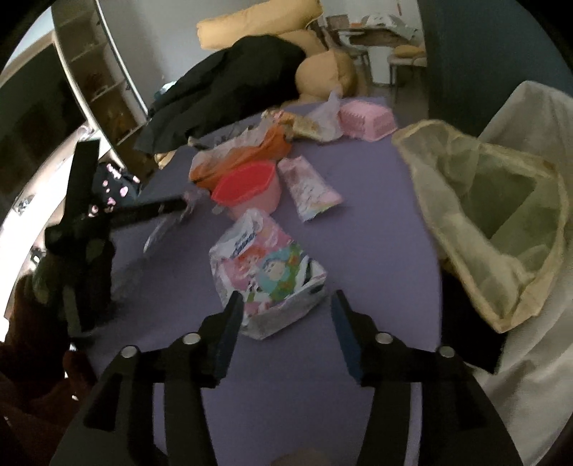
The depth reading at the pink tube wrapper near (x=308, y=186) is 19.6 centimeters.
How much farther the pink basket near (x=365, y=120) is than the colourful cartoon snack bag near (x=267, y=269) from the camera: 8.5 centimeters.
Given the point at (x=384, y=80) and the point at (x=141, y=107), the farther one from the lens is the point at (x=384, y=80).
